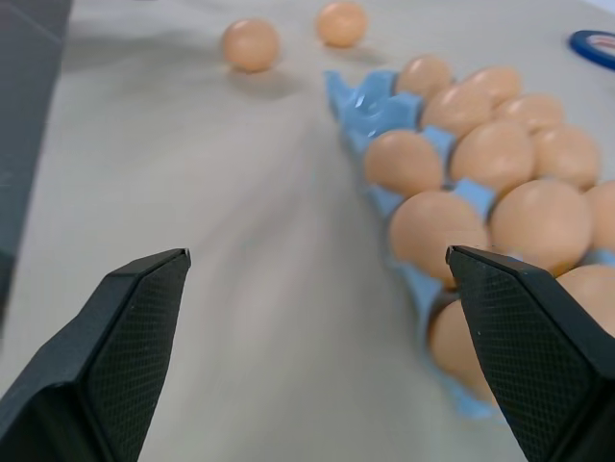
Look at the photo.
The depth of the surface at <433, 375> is 15.6 cm.
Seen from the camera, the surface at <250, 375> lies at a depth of 14.8 cm.
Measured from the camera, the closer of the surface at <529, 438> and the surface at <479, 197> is the surface at <529, 438>.
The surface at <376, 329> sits 17.0 cm from the camera.
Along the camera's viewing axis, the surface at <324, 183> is 23.7 cm out.
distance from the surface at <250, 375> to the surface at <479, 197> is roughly 13.8 cm
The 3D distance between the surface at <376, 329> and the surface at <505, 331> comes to 9.7 cm.
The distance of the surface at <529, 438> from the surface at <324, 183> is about 18.3 cm.
